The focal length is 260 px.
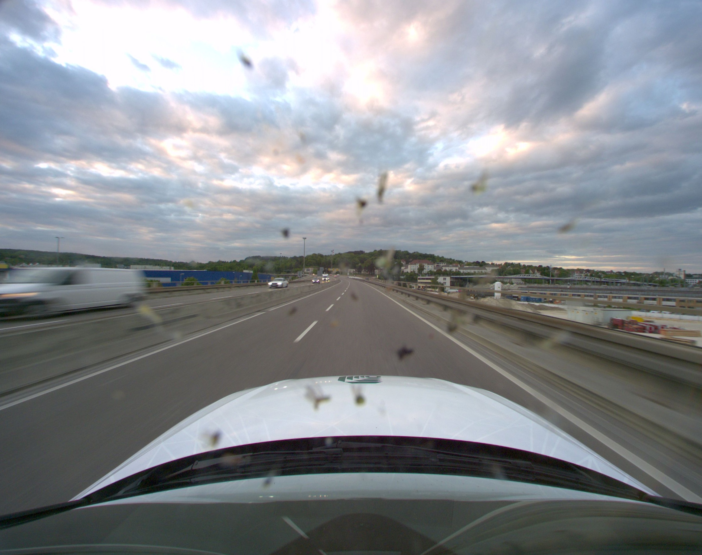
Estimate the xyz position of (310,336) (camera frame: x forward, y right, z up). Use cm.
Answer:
(688, -118, -155)

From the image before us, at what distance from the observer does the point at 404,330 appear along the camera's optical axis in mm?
7357

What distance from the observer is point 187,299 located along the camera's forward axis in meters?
18.4

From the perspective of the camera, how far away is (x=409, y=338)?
6.37 meters

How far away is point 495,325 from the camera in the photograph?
6.51 metres

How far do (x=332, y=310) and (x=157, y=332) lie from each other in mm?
6725

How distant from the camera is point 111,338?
19.3 ft

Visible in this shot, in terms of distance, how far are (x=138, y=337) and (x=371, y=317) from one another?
22.4 ft

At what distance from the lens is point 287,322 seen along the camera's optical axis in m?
9.05

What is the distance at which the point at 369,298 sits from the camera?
1882 cm

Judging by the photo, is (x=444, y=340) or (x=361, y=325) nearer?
(x=444, y=340)

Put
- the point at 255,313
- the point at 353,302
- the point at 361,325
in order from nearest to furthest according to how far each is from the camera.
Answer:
the point at 361,325 → the point at 255,313 → the point at 353,302

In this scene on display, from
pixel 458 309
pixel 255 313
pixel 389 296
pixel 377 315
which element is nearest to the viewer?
pixel 458 309

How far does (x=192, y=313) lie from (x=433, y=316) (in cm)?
839

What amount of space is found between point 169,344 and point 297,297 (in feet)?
46.6

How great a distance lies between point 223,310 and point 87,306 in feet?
18.5

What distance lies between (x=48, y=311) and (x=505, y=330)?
50.8 feet

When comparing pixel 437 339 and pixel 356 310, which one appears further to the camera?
pixel 356 310

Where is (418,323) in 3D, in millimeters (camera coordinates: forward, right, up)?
(8479, 2014, -1502)

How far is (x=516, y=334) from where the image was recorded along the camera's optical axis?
5688 millimetres

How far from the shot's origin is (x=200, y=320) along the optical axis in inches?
355

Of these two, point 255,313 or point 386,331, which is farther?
point 255,313

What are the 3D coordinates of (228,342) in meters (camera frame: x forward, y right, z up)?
(6.33, -3.06, -1.57)
